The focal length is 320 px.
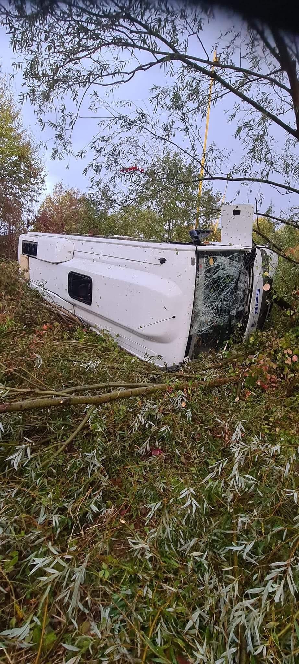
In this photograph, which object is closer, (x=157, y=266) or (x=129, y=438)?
(x=129, y=438)

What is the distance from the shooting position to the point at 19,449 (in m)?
1.86

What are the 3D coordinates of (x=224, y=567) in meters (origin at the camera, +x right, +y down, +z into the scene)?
(0.33, 1.02, 1.37)

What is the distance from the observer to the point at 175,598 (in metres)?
1.30

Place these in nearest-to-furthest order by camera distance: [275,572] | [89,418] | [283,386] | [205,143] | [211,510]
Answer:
[275,572], [211,510], [89,418], [283,386], [205,143]

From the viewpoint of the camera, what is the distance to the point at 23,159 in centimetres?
1008

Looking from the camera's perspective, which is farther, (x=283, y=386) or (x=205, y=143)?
(x=205, y=143)

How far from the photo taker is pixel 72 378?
2.79 meters

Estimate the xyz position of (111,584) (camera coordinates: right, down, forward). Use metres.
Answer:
(-0.17, 1.09, 1.37)

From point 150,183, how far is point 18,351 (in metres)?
3.60

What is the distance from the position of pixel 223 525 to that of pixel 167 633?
506 millimetres

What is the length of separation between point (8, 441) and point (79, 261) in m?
3.28

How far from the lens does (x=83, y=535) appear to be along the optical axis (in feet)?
5.08

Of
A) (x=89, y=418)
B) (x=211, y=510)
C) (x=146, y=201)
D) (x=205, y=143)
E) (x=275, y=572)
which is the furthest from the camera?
(x=146, y=201)

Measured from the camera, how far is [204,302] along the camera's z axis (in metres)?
3.24

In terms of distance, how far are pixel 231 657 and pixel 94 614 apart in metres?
0.55

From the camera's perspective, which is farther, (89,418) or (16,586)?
(89,418)

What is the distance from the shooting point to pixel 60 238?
5293mm

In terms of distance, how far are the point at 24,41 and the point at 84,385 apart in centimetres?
240

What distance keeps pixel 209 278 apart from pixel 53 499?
2370 mm

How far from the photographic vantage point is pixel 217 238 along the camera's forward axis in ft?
22.7

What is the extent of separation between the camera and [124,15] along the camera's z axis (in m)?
2.05

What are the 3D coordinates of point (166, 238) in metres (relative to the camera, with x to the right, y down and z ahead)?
(0.35, -1.94, 6.57)
